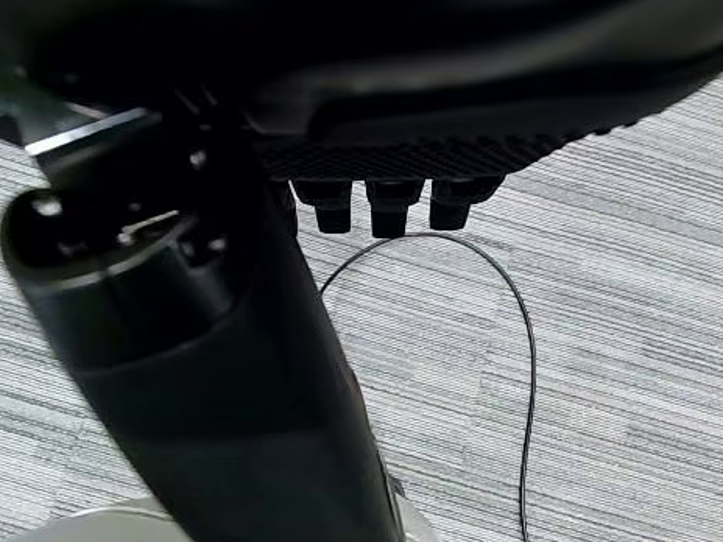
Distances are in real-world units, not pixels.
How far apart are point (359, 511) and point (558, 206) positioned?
685 millimetres

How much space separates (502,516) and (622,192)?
48.4cm

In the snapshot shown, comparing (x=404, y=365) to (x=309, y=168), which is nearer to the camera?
(x=309, y=168)

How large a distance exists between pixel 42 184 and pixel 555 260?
73.3cm

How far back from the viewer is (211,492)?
0.200 ft

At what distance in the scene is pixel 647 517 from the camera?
0.587 meters

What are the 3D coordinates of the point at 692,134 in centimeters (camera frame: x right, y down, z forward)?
(48.7, -19.8, 72.1)

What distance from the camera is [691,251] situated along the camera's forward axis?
0.675m

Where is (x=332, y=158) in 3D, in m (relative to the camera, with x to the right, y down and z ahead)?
(-0.004, -0.015, 0.065)

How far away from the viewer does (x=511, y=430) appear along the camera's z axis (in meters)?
0.610

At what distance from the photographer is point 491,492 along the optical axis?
1.936ft

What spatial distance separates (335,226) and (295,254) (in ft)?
0.353

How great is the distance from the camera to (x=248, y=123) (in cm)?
5.2

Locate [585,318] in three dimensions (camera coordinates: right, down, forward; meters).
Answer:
(0.310, 0.067, 0.650)

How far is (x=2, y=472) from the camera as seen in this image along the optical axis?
22.45 inches

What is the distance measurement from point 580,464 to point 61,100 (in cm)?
69.7

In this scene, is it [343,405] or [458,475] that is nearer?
[343,405]

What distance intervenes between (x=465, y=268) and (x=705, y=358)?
13.80 inches

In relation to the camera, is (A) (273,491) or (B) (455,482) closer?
(A) (273,491)

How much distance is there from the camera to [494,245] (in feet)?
2.205

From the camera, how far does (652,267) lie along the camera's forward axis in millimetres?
668
